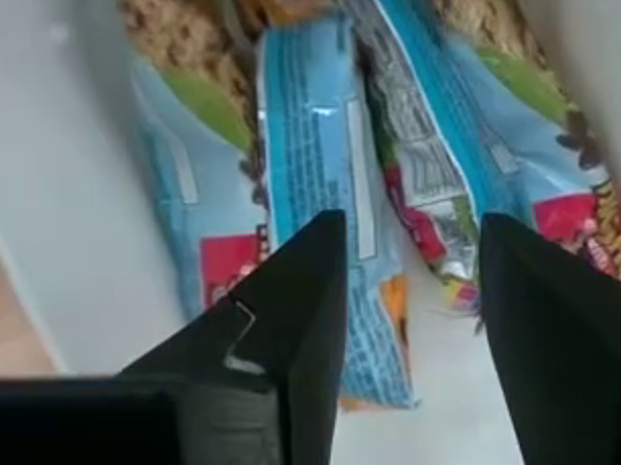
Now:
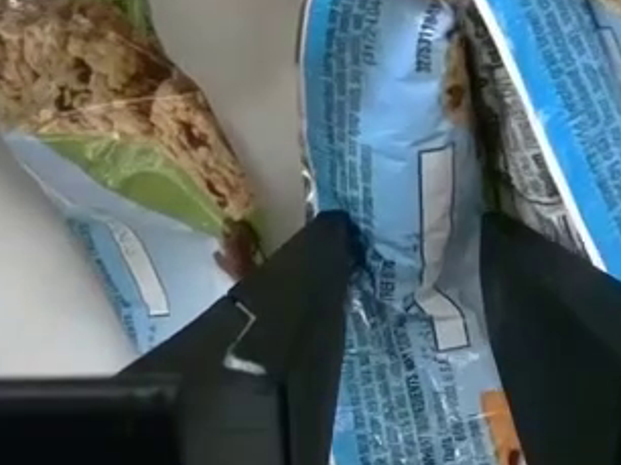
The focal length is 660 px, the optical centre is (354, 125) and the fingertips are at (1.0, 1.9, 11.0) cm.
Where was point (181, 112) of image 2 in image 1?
[233, 72]
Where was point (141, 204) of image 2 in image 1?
[202, 121]
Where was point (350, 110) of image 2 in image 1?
[300, 90]
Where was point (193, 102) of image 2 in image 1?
[240, 68]
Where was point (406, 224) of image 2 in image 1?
[341, 153]
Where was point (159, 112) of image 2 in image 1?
[221, 69]
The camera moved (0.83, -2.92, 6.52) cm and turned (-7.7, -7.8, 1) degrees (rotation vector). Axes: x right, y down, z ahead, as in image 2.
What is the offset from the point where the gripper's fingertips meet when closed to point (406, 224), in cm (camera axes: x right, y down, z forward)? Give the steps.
In image 1: (341, 153)
Lens distortion: small
Corrected for the turn = (341, 153) rotated by (7.7, 7.8, -1) degrees = (431, 63)
Disparity in y = 63 - 224 = -161 px
Pixels from centre = 63 - 125 = -62 px
Depth = (focal length × move down - pixels from centre × move ahead) / disparity = (660 × (-2.92) - (-62) × 6.52) / (-161) = (-1927.2 - (-404.24)) / (-161) = -1522.96 / (-161) = 9.5 cm
Right of the camera = (x - centre x) × depth / focal length = (406 - 354) × 9.5 / 660 = 0.7 cm
Down from the camera = (y - centre y) × depth / focal length = (224 - 125) × 9.5 / 660 = 1.4 cm
Offset = (right, down, depth) - fingertips = (0.7, 1.4, 9.5) - (1.0, 1.9, 11.0) = (-0.3, -0.5, -1.5) cm
Is that point where the fingertips would close? yes
